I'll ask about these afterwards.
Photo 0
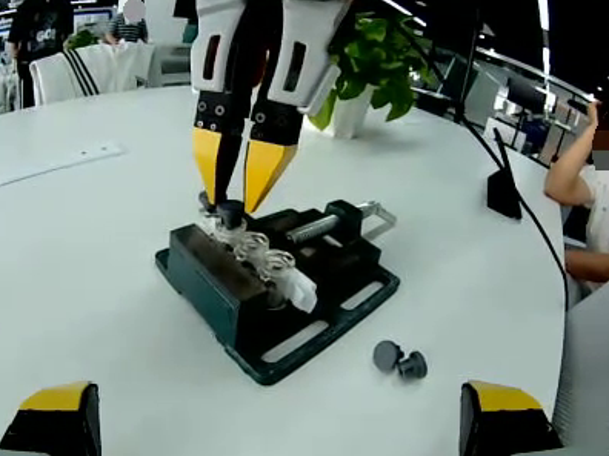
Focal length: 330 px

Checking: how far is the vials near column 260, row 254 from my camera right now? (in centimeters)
18.5 cm.

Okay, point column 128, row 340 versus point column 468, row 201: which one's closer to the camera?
Point column 128, row 340.

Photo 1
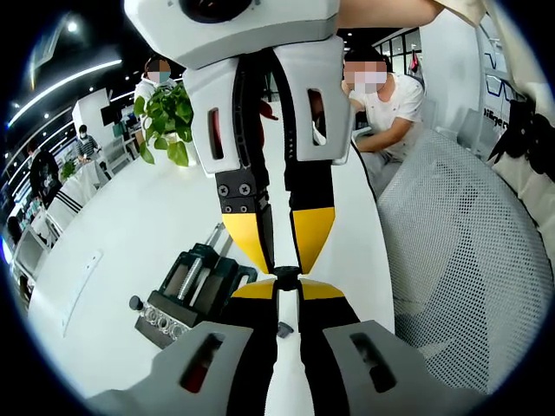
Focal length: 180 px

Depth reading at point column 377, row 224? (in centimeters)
26.7 cm.

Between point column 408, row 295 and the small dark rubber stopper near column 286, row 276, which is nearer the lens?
The small dark rubber stopper near column 286, row 276.

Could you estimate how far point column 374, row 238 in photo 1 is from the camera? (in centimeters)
24.6 cm.

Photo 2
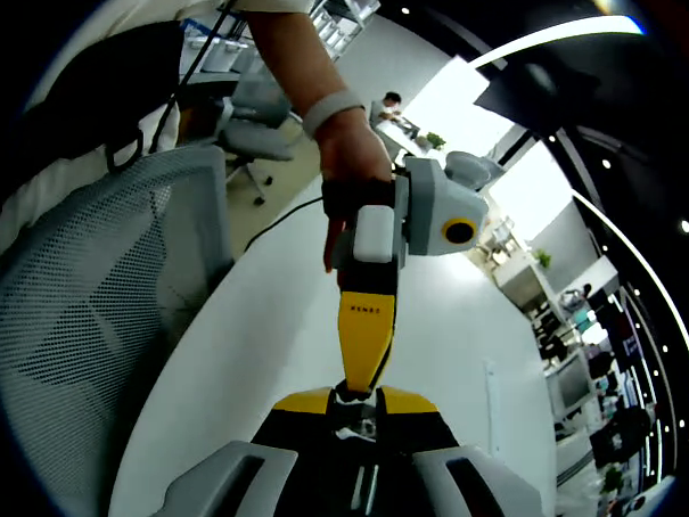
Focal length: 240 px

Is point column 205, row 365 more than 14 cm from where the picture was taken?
Yes.

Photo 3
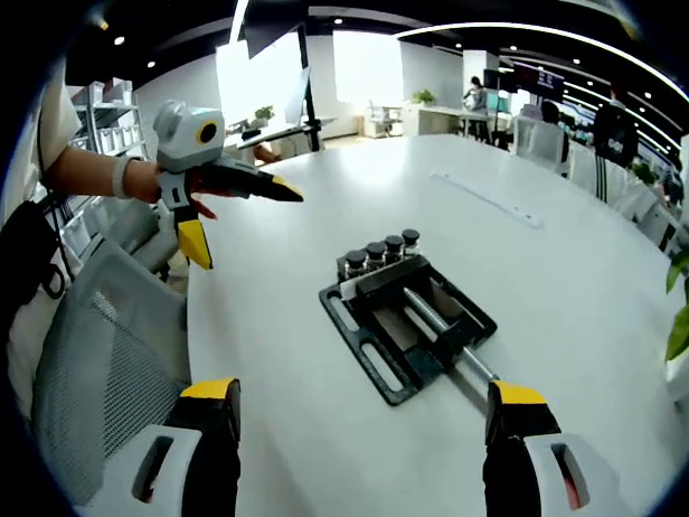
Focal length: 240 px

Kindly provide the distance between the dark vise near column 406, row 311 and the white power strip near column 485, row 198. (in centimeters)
37.9 cm.

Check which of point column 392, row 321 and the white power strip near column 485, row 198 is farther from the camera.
The white power strip near column 485, row 198.

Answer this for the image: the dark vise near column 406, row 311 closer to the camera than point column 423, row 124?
Yes.

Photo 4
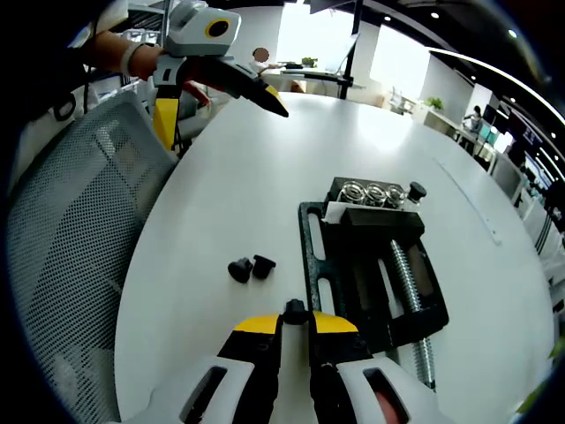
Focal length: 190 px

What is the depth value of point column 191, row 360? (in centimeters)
9.6 cm.

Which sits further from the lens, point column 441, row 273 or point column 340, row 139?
Point column 340, row 139.

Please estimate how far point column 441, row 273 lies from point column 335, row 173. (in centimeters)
19.4 cm.

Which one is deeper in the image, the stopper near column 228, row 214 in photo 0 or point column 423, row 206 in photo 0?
Point column 423, row 206 in photo 0.

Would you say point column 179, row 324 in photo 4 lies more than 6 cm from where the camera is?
Yes.

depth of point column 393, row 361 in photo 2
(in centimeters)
35.1 cm.

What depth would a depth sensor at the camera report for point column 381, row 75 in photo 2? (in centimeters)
323.1 cm.

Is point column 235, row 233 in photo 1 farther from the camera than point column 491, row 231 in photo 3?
No.

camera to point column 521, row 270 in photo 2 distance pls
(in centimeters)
309.4 cm.

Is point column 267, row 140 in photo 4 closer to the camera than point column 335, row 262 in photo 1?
No.

